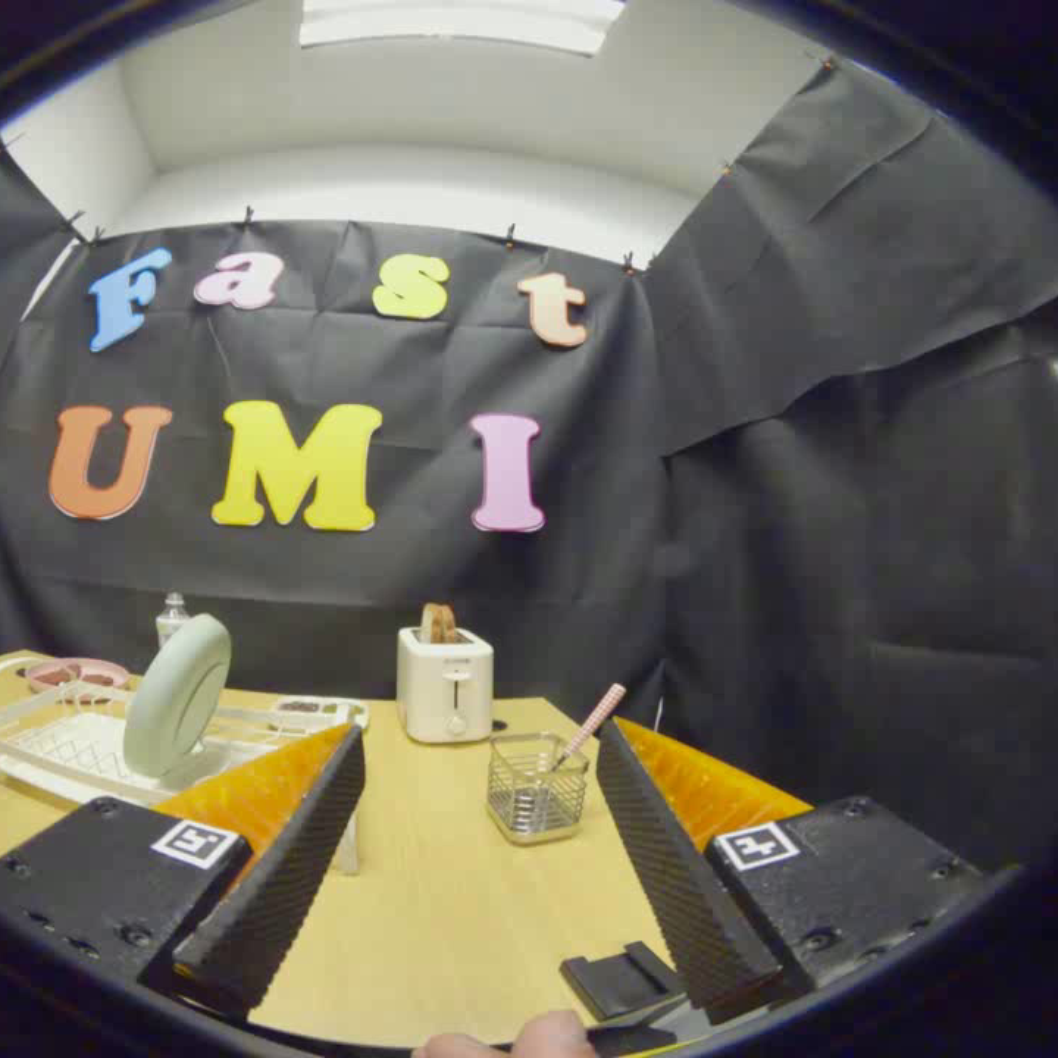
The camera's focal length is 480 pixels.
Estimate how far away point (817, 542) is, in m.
0.629
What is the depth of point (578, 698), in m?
1.052
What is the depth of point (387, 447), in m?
1.019
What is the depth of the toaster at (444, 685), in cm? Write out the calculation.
Physical span ≈ 13.4 cm
Endpoints: (397, 685), (491, 685)
Span in the image = 491 - 397 = 94 px
Distance from the camera = focal length × physical span / span in the image = 480 × 13.4 / 94 = 68.4 cm
